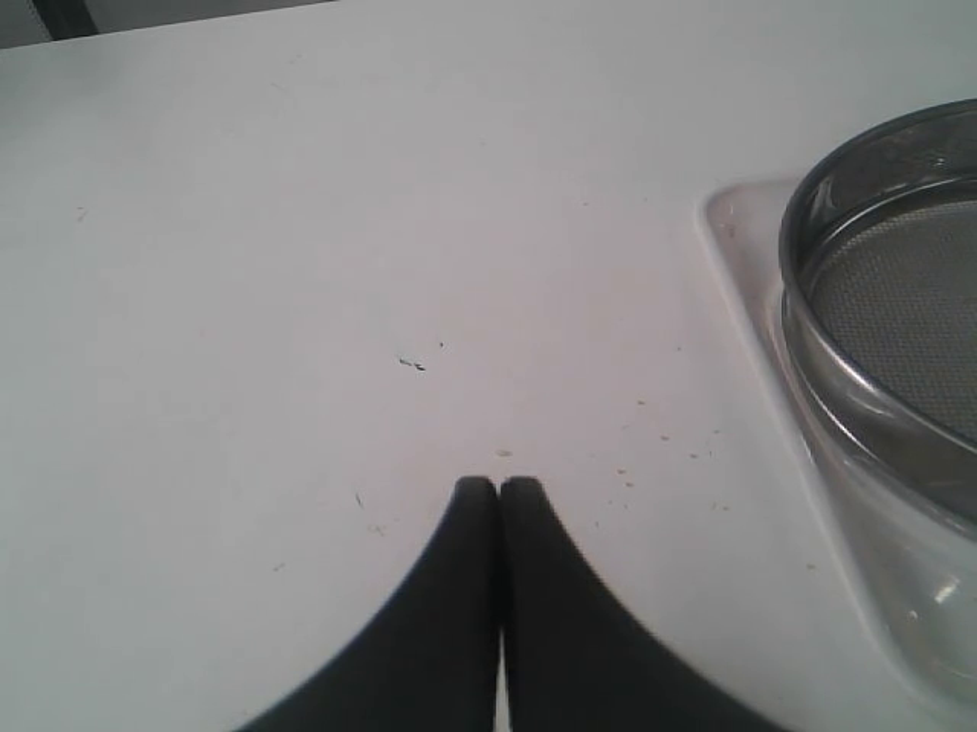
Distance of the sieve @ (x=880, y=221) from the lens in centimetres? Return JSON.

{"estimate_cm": 33.5}

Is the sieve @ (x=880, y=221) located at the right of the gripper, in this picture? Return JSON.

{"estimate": true}

